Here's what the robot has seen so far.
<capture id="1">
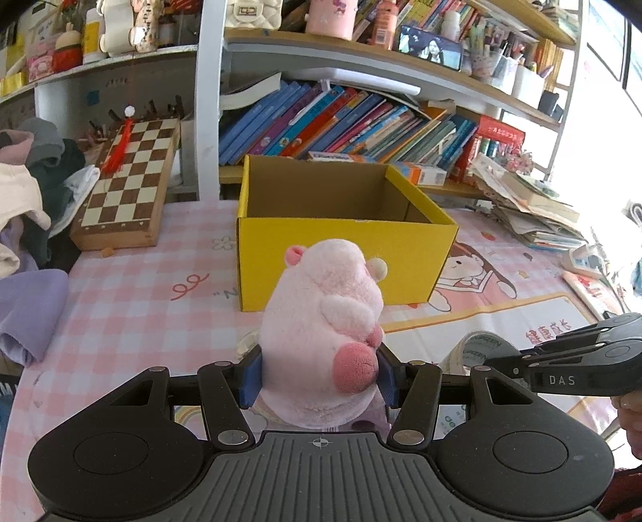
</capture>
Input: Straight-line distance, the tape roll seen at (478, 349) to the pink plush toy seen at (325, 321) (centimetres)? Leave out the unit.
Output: 15.0
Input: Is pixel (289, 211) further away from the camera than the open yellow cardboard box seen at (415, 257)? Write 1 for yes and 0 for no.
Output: 1
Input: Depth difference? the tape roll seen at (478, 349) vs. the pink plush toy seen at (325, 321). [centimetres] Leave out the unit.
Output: 8.1
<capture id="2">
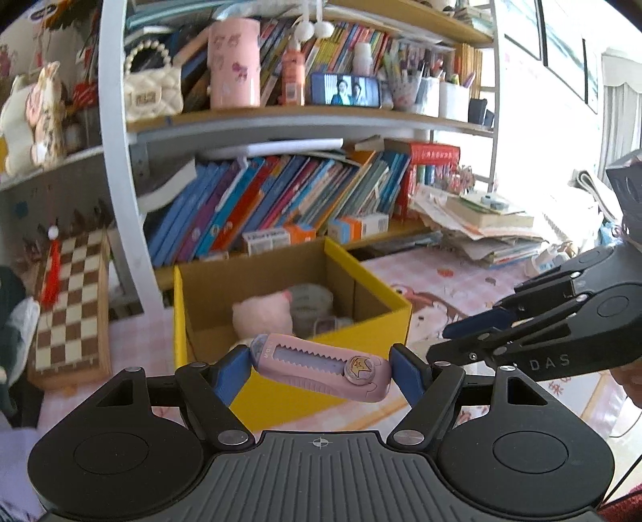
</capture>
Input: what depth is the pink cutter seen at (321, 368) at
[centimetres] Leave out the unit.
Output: 13.8
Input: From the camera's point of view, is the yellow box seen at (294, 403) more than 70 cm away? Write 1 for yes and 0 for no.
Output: 0
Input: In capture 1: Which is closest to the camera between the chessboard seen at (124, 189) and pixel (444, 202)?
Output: chessboard seen at (124, 189)
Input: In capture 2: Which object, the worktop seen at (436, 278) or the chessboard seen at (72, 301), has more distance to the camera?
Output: worktop
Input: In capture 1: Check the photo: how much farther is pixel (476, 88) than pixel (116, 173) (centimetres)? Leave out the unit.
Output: 15.2
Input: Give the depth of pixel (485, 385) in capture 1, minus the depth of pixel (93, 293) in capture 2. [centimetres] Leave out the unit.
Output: -28.2
